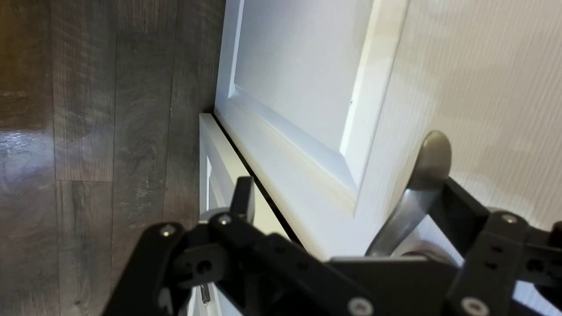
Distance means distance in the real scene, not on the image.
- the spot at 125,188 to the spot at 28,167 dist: 26.1 centimeters
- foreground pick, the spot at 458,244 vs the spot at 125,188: the spot at 458,244
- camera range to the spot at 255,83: 61.1 centimeters
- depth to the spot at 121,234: 107.8 centimeters
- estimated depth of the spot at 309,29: 39.5 centimeters
